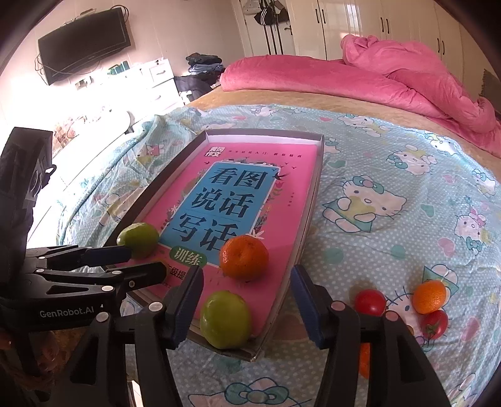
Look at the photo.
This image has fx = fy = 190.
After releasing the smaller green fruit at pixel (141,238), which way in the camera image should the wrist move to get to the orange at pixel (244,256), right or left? Right
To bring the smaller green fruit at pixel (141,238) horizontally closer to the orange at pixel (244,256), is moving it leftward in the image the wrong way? Yes
